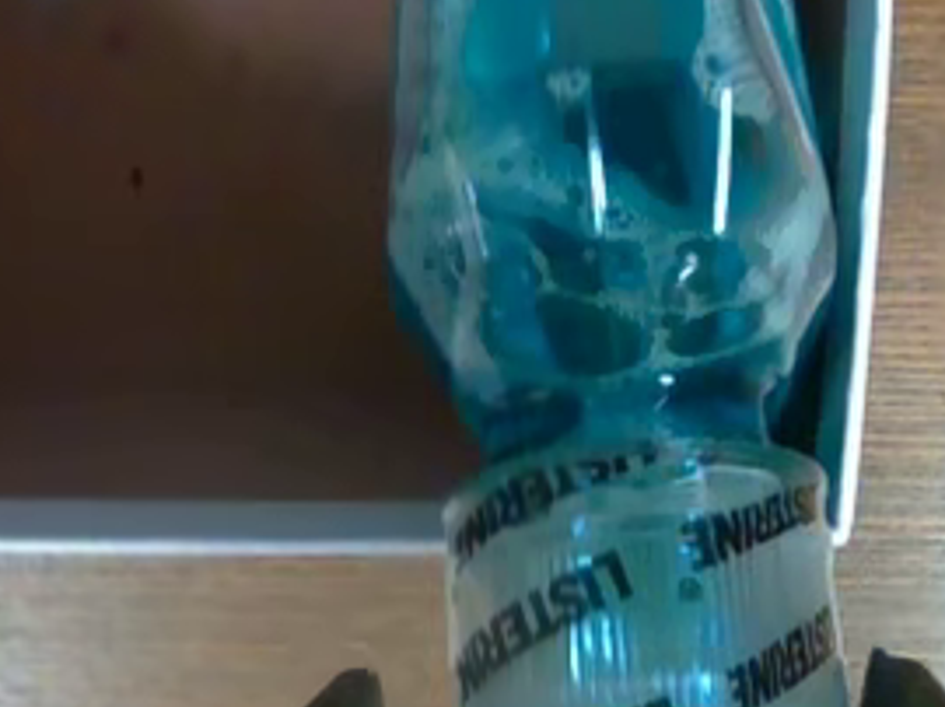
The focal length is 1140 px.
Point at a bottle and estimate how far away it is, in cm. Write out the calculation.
Position in the image: (610, 197)
Endpoints: (399, 304), (829, 284)
Size in the image = √((829 − 399)² + (304 − 284)²) = 430 px
Actual size ≈ 3.5 cm
Depth = focal length × actual size ÷ size in the image = 1140 × 3.5 ÷ 430 = 9.3 cm
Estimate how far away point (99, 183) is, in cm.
20.2
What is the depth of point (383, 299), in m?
0.204
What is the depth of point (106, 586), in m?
0.214
